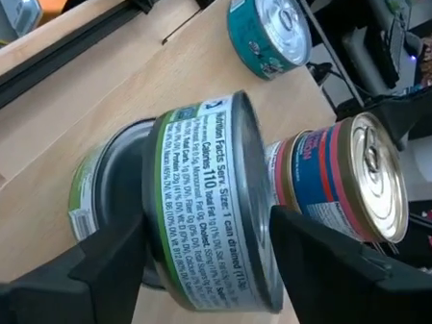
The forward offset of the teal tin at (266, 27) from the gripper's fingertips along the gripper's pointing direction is 18.1 cm.
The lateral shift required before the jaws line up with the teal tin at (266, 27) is 5.9 cm right.
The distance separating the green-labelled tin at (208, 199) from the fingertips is 1.7 cm.
